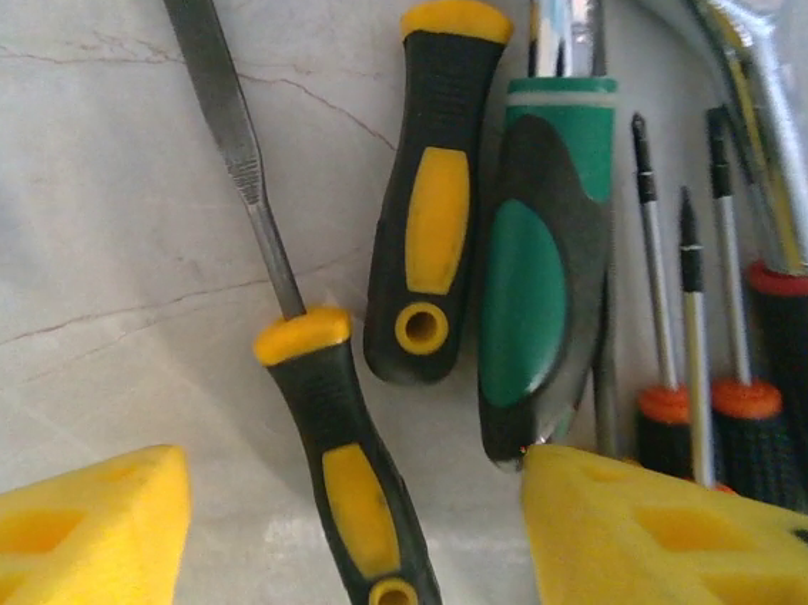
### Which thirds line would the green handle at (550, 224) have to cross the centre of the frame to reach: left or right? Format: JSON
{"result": "left"}

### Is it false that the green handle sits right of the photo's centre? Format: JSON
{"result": "no"}

